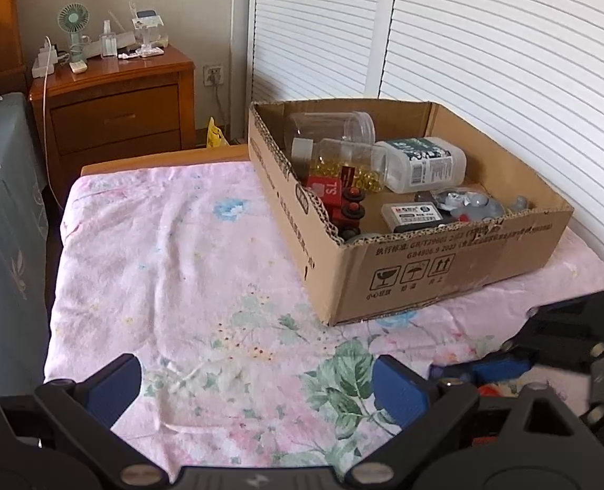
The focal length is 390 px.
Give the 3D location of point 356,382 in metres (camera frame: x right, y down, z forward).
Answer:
(0.036, 0.087, 0.240)

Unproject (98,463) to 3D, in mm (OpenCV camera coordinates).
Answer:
(-36, 39, 56)

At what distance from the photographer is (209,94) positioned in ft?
4.846

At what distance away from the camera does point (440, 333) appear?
0.276 m

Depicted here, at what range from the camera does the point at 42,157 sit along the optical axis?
3.009 ft

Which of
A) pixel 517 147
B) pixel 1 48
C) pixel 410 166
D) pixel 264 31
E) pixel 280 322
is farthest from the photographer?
pixel 264 31

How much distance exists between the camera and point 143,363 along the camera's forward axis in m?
0.229

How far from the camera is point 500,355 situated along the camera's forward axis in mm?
204

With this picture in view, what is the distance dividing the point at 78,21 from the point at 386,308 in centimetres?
119.4

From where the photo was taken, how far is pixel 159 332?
0.250 m

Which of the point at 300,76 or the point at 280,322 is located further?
the point at 300,76

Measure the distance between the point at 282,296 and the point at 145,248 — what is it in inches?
4.87

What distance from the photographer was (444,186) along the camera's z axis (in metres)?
0.380

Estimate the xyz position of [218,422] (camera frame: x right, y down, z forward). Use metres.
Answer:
(-0.047, 0.102, 0.208)

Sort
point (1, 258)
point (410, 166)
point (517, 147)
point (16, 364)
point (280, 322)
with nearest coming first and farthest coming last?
point (280, 322) < point (410, 166) < point (16, 364) < point (1, 258) < point (517, 147)

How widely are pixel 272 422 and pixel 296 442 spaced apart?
0.019 metres

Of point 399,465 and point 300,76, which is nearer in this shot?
point 399,465

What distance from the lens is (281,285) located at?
0.298m

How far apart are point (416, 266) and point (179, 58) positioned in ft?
3.357

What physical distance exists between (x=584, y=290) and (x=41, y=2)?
150.9 cm

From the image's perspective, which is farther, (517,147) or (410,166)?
(517,147)

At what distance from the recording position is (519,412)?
76mm

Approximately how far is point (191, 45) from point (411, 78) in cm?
94.5
